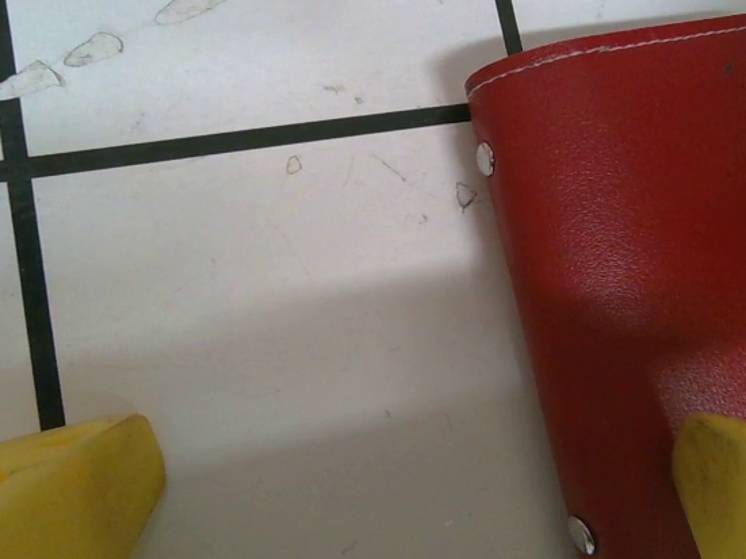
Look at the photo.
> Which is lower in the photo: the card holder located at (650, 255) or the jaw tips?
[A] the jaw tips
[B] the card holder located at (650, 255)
A
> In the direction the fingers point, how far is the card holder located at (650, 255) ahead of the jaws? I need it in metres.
0.018 m
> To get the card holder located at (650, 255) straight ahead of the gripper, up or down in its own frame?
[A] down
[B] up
B
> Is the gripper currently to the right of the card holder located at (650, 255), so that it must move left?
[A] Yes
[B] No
B
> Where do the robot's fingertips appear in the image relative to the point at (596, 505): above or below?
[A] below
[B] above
B
